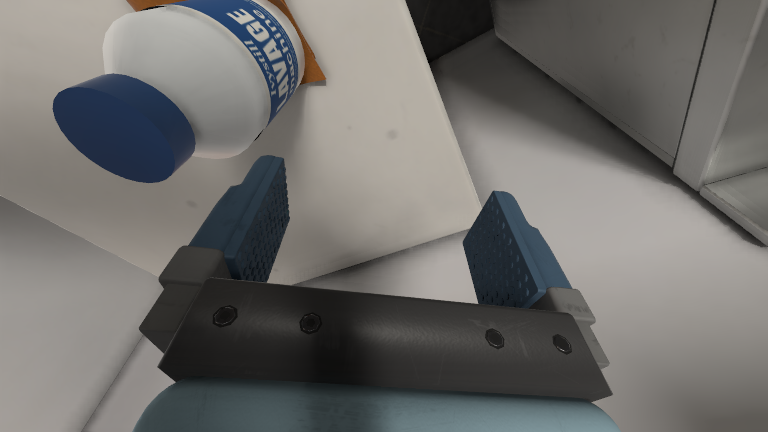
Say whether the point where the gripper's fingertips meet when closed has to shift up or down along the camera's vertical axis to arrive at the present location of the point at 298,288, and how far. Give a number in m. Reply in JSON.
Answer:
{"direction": "down", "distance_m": 0.022}

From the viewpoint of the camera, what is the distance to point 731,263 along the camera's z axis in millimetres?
256

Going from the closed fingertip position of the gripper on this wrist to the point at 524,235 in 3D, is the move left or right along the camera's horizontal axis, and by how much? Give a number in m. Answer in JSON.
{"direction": "right", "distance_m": 0.053}

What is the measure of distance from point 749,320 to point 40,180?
79.0 centimetres

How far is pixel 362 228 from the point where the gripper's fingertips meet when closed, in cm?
29.4

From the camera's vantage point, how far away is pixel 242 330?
5.6 cm

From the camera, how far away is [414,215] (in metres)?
0.402

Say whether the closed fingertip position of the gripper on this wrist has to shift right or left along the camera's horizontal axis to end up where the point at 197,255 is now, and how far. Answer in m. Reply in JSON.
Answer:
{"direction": "left", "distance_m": 0.050}

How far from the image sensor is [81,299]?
62.0cm

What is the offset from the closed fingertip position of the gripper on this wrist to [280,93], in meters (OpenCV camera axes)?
(-0.077, -0.085, 0.068)

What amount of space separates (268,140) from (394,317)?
311 millimetres

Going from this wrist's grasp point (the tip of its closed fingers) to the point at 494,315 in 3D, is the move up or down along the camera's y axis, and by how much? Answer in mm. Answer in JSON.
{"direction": "down", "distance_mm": 30}

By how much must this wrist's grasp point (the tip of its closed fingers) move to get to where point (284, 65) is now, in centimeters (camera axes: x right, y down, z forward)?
(-7.5, -10.7, 7.1)

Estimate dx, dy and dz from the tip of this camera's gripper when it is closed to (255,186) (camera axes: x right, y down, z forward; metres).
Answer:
(-0.046, -0.005, -0.035)

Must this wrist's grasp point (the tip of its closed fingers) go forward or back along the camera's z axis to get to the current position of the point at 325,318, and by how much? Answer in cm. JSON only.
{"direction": "back", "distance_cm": 7.1}

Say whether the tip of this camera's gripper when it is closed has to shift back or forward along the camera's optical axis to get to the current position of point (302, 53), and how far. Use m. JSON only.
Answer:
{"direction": "forward", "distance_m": 0.111}

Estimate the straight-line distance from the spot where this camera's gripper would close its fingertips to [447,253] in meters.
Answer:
0.308

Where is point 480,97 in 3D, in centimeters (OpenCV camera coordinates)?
(24.1, -29.6, 67.7)

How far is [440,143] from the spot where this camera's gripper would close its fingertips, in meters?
0.215

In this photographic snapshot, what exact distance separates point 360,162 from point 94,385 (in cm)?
79.0
